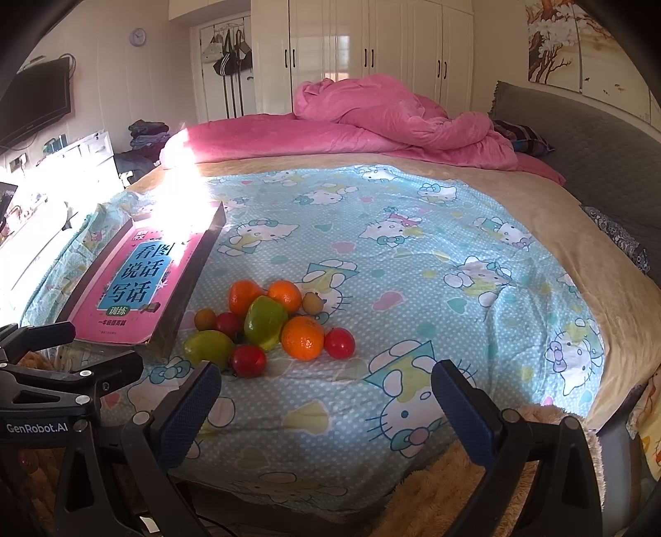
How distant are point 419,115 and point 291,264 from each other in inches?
26.40

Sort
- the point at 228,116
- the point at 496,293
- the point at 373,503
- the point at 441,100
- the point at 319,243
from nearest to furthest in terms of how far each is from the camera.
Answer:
the point at 373,503, the point at 496,293, the point at 319,243, the point at 441,100, the point at 228,116

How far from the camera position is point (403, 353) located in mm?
217

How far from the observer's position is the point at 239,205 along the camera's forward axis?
0.465 m

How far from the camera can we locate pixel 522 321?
23.7cm

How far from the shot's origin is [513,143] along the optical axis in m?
0.986

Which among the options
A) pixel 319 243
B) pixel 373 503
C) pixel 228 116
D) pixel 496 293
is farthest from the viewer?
pixel 228 116

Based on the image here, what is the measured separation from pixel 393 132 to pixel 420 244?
0.493 meters

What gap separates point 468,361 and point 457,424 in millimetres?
160

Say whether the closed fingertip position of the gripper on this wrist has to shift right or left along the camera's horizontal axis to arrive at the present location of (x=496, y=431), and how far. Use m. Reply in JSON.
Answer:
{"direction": "right", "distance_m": 0.050}

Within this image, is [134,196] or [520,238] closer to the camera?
[520,238]

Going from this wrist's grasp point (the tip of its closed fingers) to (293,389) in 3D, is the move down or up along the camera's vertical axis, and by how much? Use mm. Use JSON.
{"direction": "down", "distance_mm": 48}

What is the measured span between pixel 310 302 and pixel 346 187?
0.343 m

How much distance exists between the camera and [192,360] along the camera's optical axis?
0.671 ft

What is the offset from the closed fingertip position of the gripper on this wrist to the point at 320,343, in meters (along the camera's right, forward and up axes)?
(-0.008, 0.092, -0.012)

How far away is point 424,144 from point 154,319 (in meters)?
0.779

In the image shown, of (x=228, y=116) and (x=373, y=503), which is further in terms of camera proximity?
(x=228, y=116)

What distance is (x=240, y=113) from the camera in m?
2.589

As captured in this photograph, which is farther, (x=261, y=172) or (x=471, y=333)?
(x=261, y=172)

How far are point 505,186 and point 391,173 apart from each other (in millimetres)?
430

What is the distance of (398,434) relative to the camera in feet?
0.580

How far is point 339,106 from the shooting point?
2.576 ft

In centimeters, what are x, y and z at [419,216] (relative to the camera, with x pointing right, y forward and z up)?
(16.4, 41.9, 13.0)

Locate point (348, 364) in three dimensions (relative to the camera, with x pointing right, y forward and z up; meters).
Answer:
(0.018, 0.218, -0.067)

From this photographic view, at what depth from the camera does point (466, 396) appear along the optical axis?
0.076 metres

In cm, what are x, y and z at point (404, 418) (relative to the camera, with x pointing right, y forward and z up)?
(6.3, 18.2, -10.5)

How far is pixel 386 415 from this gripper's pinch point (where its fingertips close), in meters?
0.097
